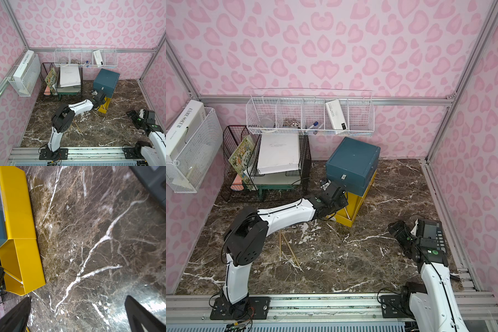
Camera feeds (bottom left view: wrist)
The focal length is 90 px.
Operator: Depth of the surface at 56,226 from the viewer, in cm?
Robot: 22.1 centimeters or so.
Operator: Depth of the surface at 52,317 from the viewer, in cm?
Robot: 26.8 centimeters or so.
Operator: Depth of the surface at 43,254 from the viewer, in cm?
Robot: 26.8 centimeters or so.
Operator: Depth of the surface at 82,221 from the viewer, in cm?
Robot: 17.8 centimeters or so.
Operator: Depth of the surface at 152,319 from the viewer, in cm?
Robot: 6.8 centimeters or so.
